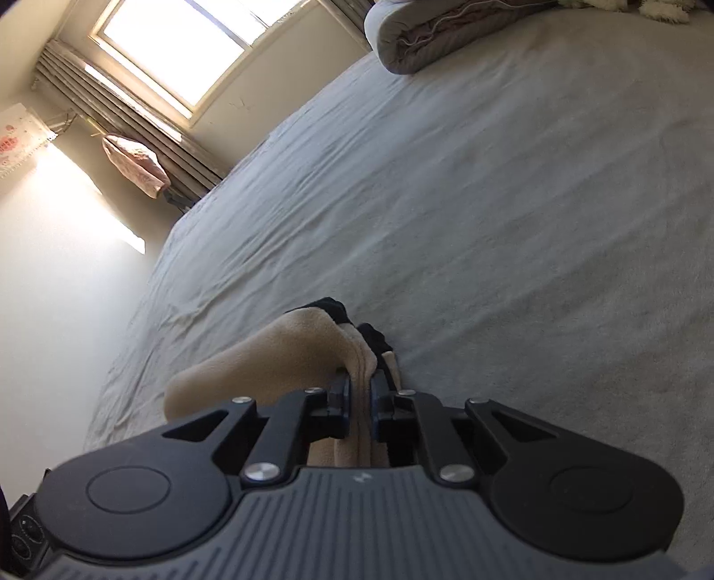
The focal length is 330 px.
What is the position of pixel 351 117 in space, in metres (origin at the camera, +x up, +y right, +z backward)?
(0.347, -0.016, -0.580)

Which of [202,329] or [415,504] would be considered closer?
[415,504]

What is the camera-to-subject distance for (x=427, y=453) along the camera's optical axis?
0.211ft

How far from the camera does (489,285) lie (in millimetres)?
180

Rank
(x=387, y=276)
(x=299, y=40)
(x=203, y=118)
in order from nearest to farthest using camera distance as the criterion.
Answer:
(x=387, y=276)
(x=299, y=40)
(x=203, y=118)

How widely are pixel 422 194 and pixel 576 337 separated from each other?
18.8cm

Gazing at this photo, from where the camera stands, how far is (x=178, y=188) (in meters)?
2.287

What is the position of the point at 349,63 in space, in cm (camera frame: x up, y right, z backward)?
(161.5, -7.5, -189.7)

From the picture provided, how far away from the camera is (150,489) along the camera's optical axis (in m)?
0.043

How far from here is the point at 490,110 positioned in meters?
0.278

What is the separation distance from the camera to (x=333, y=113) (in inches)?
28.05

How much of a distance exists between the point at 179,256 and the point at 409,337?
1.116 m

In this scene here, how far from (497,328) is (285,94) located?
2.468 m

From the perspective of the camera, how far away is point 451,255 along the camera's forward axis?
0.706ft

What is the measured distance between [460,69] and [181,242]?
1.223 meters

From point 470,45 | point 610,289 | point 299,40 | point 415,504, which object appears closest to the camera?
point 415,504

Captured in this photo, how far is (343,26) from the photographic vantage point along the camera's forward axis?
168.6 cm

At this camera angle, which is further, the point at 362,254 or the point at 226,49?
the point at 226,49

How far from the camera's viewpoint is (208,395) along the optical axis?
0.559 feet

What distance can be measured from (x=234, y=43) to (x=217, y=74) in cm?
28.1

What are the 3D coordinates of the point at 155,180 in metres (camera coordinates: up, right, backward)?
(0.849, -1.500, -1.988)

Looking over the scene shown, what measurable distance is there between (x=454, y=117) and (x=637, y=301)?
0.284m

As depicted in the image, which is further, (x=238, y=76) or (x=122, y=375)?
(x=238, y=76)
